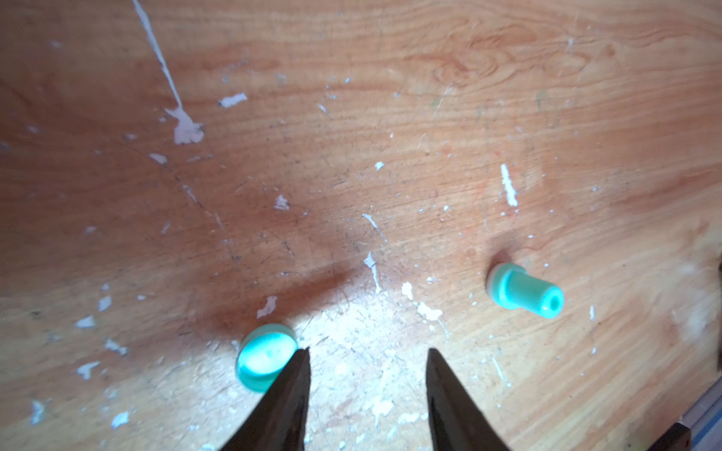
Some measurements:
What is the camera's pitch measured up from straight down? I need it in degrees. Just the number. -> 22
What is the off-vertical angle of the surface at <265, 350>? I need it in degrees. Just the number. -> 88
